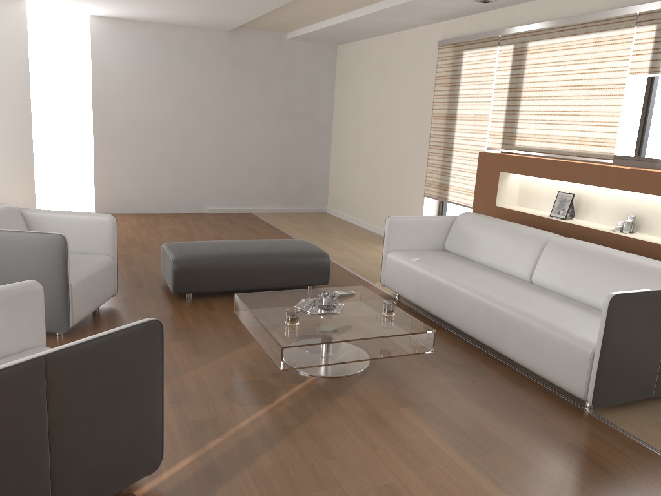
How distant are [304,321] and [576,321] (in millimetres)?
1520

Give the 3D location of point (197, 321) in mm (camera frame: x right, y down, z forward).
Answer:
(-906, 505, 3908)

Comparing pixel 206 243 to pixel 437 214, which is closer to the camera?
pixel 206 243

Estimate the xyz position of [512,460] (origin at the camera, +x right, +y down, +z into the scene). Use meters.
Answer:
(0.79, 0.92, 2.49)

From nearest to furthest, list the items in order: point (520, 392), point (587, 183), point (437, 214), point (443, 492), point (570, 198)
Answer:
point (443, 492) → point (520, 392) → point (587, 183) → point (570, 198) → point (437, 214)

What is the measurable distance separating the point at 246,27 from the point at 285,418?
21.4ft

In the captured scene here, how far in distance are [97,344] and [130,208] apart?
20.9 feet

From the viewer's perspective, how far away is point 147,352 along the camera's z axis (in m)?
2.03

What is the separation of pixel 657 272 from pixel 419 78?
3989 mm

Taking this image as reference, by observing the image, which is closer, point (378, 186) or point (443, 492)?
point (443, 492)

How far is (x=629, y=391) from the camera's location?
2972mm

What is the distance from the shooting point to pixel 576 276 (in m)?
3.68

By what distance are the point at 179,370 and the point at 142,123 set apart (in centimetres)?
536

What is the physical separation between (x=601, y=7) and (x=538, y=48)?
63cm

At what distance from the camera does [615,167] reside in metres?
4.10

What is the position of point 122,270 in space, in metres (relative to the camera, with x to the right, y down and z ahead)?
(-1.84, 0.20, 5.05)

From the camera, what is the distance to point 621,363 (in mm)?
2893

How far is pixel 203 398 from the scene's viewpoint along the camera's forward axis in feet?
9.37

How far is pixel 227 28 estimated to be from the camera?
756cm

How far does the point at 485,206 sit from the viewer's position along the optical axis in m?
5.40

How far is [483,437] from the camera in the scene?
2662 mm

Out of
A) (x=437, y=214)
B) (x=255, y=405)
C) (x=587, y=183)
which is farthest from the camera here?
(x=437, y=214)

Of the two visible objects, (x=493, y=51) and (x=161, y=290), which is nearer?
(x=161, y=290)
